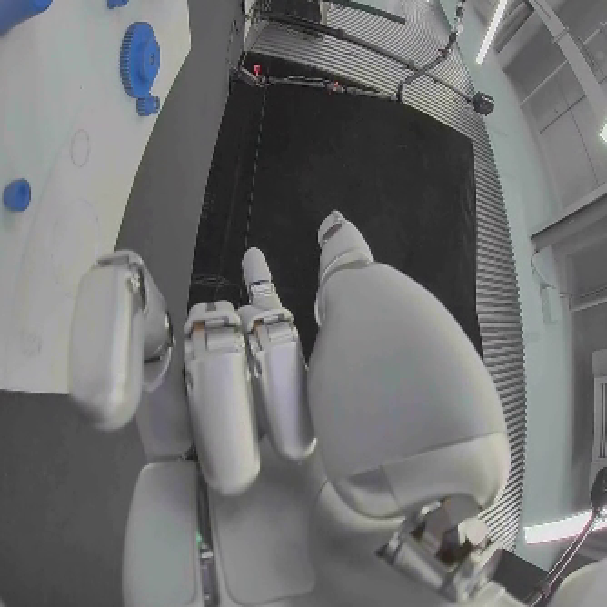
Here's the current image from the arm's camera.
**Question:** Which one is deeper in the image, the spot at pixel (115, 220) or the spot at pixel (238, 73)? Reply in plain English.
**Answer:** That would be the spot at pixel (238, 73).

**Question:** Which one is deeper in the image, the spot at pixel (175, 49) or the spot at pixel (460, 108)? Reply in plain English.
**Answer:** That would be the spot at pixel (460, 108).

**Question:** Which one is deeper in the image, the spot at pixel (162, 211) or the spot at pixel (517, 218)? Reply in plain English.
**Answer:** That would be the spot at pixel (517, 218).

**Question:** What's the camera depth reading for the spot at pixel (424, 55) (m)? Reply in plain English.
**Answer:** 1.332 meters, roughly.

